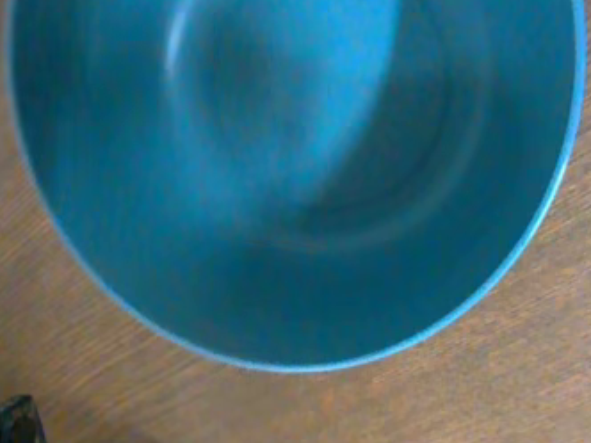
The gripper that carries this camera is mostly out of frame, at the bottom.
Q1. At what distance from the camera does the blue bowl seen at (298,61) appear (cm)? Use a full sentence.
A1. The blue bowl seen at (298,61) has a depth from the camera of 22.0 centimetres.

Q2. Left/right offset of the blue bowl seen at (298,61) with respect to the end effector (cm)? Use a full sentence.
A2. To line the gripper up with the blue bowl seen at (298,61), it needs to move 1.0 centimetres to the left.

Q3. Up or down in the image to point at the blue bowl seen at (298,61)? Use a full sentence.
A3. In the wrist camera frame, the gripper points at the blue bowl seen at (298,61) by going up.

